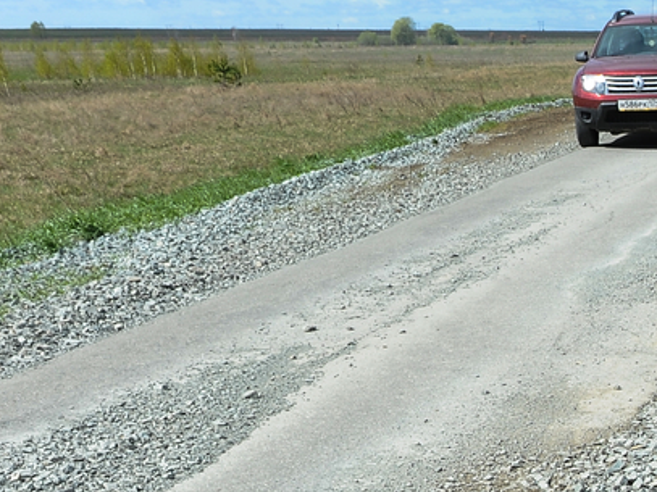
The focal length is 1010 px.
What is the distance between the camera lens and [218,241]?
1091 centimetres

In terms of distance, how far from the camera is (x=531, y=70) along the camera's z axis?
203 ft

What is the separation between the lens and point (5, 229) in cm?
1387

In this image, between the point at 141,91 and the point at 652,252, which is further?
the point at 141,91

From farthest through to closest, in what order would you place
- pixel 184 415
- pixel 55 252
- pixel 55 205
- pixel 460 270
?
1. pixel 55 205
2. pixel 55 252
3. pixel 460 270
4. pixel 184 415

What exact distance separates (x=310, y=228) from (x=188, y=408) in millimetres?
5722

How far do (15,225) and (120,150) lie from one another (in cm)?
915

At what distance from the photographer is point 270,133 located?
25.7 meters

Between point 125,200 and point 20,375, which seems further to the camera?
point 125,200

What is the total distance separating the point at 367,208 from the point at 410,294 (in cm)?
437

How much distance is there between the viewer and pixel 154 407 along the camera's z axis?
5.86m

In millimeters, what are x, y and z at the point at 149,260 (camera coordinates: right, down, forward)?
(-1770, 143, 9949)

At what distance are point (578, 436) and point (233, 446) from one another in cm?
180

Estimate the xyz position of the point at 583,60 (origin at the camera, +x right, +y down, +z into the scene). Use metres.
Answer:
(4.04, -2.94, 16.10)

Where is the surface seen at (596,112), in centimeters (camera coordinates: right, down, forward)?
(416, -208, 1581)

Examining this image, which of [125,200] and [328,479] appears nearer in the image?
[328,479]

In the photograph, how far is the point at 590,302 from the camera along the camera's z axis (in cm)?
772

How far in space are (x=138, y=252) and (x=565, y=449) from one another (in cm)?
634

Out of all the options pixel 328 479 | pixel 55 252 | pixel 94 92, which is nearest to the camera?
pixel 328 479

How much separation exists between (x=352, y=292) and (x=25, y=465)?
12.4 ft

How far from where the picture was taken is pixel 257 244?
10682 millimetres

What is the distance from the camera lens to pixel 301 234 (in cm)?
1104

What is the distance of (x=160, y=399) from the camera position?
600 cm
